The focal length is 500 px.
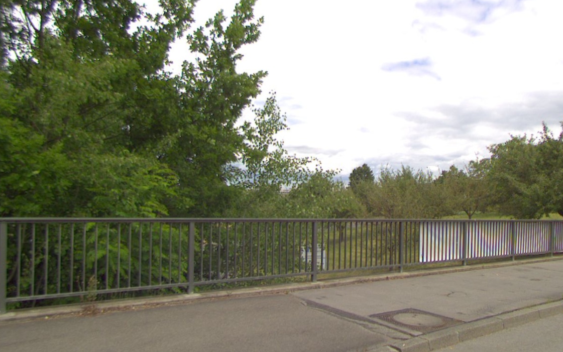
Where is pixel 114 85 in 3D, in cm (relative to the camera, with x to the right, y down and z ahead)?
(-252, -131, 789)

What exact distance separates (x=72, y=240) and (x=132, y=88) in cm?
283

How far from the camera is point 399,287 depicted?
7775 millimetres

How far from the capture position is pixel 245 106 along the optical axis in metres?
9.55

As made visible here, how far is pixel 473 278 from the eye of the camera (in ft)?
29.4

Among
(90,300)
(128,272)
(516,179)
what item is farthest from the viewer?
(516,179)

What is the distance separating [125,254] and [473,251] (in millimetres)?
7618

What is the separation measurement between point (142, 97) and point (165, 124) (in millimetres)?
615

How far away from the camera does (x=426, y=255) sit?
9.93 metres

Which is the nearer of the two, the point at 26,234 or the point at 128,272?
the point at 128,272

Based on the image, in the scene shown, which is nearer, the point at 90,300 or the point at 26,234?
the point at 26,234

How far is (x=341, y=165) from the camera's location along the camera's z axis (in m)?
11.2

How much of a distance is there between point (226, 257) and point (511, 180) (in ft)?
77.2

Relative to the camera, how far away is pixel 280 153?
12070mm

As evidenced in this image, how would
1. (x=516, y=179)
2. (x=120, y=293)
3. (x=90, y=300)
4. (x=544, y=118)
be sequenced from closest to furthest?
(x=120, y=293), (x=90, y=300), (x=544, y=118), (x=516, y=179)

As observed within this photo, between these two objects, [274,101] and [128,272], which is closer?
[128,272]

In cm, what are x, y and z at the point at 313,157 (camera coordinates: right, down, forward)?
(72, -39, 1116)

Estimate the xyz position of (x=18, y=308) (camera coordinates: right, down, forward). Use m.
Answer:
(-4.73, 2.31, 9.23)

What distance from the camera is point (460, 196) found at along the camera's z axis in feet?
145

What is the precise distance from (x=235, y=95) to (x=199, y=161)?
2.21 meters

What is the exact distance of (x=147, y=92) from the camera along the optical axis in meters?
8.53

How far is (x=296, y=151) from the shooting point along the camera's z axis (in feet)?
36.1

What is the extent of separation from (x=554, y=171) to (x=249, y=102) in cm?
2137
